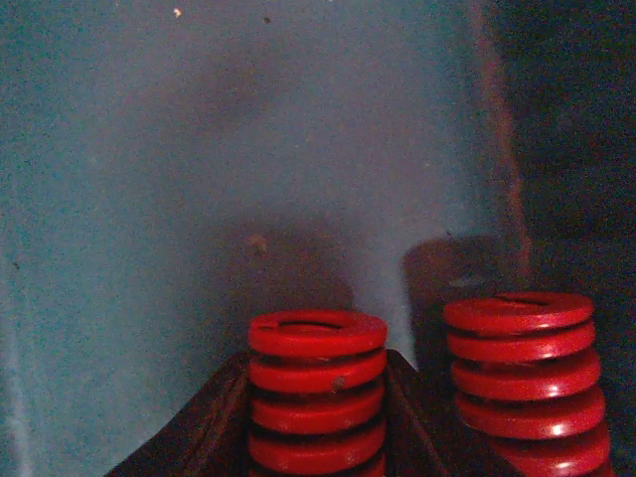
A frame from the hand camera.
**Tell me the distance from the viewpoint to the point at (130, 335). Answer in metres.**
The depth is 0.097 metres.

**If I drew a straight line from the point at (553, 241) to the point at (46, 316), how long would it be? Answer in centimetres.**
Just about 12.6 centimetres.

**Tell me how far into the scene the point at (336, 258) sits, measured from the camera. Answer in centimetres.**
Somewhere near 10.0 centimetres.

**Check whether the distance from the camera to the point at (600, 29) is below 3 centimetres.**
no

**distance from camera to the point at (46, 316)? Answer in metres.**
0.097 metres.

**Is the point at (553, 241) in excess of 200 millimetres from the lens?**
no

